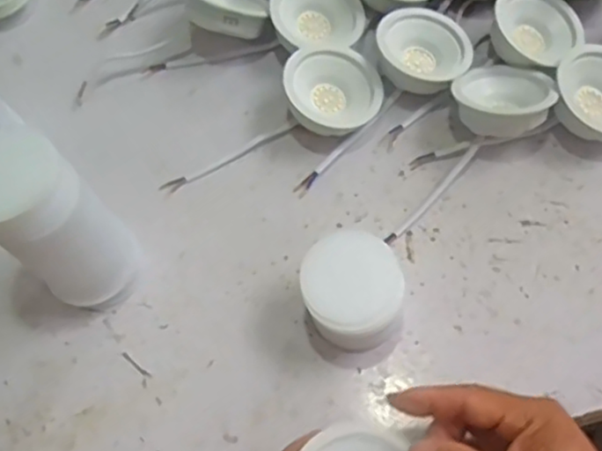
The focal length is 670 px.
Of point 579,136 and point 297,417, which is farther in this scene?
point 579,136

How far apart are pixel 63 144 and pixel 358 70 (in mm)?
225

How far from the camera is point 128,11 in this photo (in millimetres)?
575

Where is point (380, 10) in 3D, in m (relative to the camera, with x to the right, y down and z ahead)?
(0.062, -0.167, 0.532)

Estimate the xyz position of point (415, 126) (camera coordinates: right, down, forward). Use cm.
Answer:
(8.5, -7.3, 49.8)

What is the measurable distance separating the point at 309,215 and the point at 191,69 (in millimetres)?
164

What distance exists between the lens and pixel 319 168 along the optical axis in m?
0.492

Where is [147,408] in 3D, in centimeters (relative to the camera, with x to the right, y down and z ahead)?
(-9.7, 11.6, 42.9)

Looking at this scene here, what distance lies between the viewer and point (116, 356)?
0.446 m

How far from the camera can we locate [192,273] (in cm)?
46.7

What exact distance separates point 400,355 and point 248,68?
10.20 inches

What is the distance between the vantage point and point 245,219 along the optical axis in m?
0.482

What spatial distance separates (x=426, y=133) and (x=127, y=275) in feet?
0.773

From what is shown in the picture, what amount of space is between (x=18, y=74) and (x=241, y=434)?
33.8cm

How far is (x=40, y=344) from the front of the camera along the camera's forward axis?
0.456 m

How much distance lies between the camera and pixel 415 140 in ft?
1.622

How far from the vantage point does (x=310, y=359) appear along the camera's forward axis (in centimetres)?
43.0

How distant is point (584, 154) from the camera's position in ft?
1.559

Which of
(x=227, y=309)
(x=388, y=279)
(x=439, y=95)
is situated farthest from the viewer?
(x=439, y=95)

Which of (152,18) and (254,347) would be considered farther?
(152,18)

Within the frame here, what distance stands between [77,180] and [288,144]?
0.163 metres

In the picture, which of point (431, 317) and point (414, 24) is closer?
point (431, 317)

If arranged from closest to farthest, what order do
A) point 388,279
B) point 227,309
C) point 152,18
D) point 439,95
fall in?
point 388,279, point 227,309, point 439,95, point 152,18
